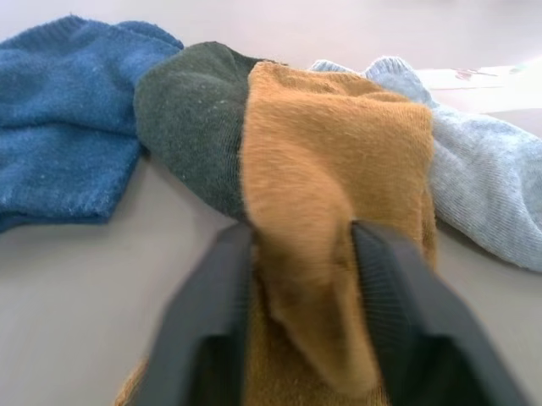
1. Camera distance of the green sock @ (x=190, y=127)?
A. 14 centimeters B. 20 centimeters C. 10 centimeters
A
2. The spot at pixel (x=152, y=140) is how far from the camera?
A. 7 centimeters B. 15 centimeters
B
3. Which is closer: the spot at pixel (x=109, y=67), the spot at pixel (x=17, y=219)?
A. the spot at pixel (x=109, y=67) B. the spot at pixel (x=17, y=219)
B
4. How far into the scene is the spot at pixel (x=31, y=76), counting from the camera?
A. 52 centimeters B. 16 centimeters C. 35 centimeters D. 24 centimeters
B
